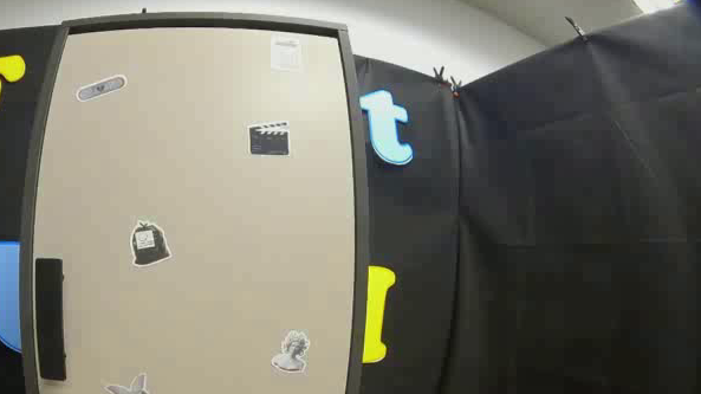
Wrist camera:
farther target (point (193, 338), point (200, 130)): point (200, 130)
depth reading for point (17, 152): 668 mm
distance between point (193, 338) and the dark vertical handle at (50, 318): 158 mm
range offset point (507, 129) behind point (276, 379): 754 mm
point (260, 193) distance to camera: 407 mm
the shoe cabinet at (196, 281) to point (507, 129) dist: 1059 mm
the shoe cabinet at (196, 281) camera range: 361 mm
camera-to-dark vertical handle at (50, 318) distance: 287 mm
